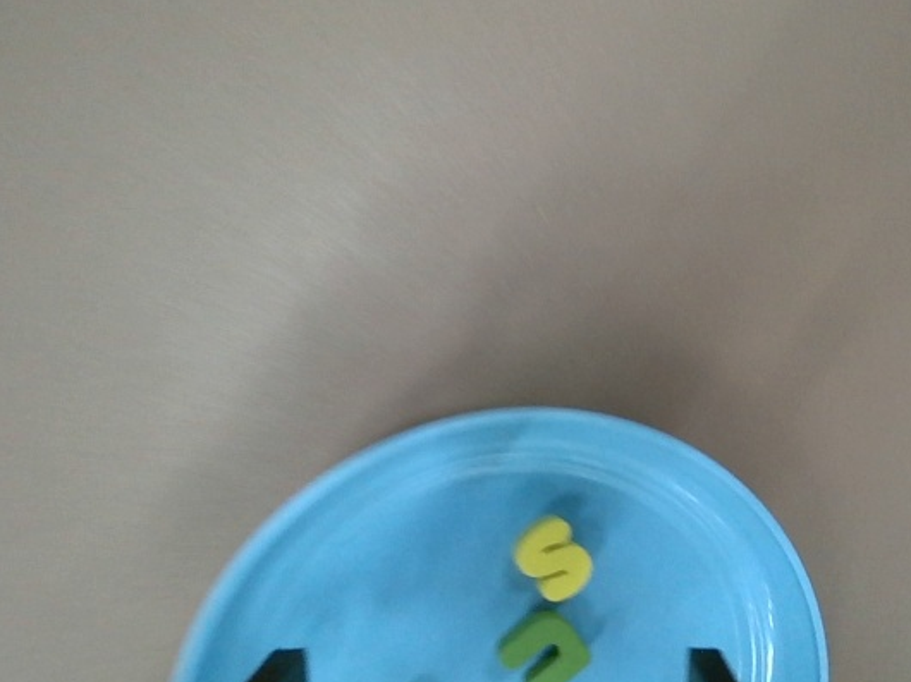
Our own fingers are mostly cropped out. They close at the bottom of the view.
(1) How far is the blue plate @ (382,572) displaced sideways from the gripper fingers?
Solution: Left 3.8 cm
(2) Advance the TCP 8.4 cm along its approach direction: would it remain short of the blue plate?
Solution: No
